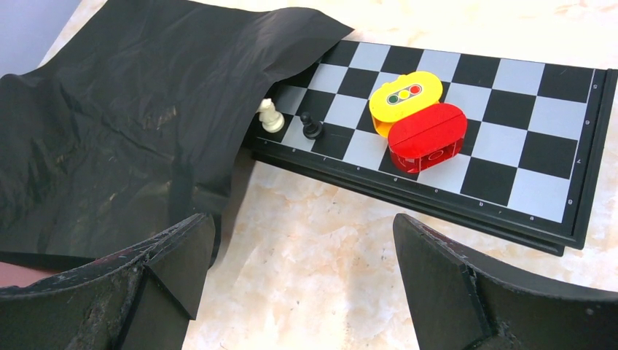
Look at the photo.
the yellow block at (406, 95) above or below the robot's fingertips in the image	above
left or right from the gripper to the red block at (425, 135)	right
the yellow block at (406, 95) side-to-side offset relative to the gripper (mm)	89 to the right
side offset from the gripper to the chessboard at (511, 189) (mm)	167 to the right
